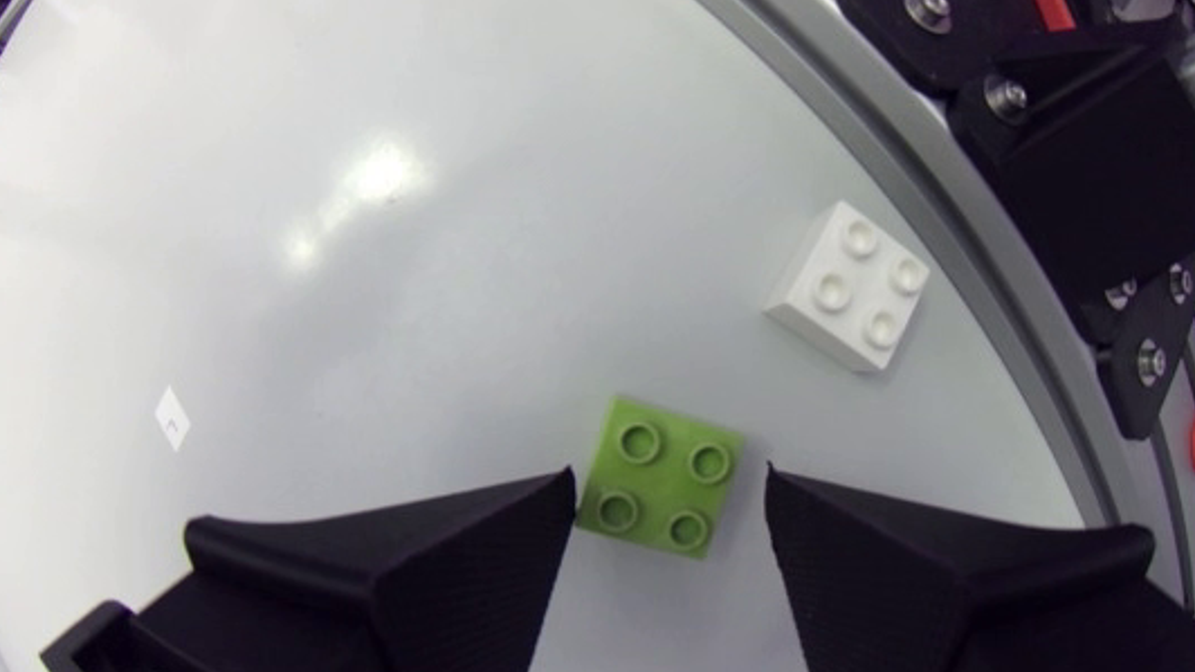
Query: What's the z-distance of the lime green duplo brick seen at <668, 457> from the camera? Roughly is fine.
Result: about 12 centimeters
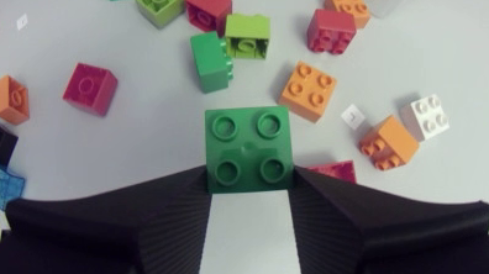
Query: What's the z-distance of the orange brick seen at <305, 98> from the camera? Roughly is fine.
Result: about 19 centimeters
